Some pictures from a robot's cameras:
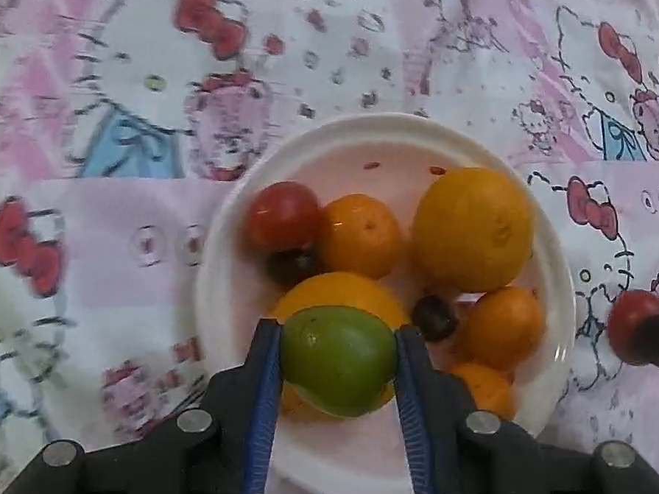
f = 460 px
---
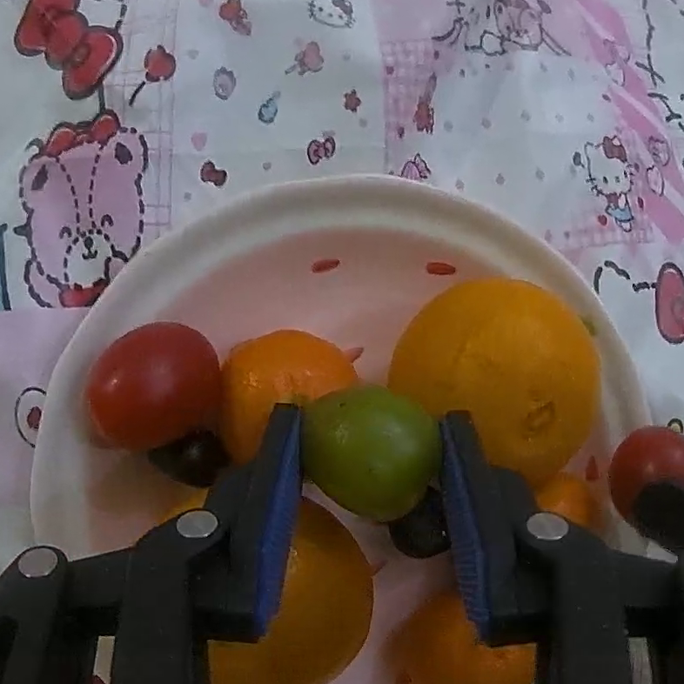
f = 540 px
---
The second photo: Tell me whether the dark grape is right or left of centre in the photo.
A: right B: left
B
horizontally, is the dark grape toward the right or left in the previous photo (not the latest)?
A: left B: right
B
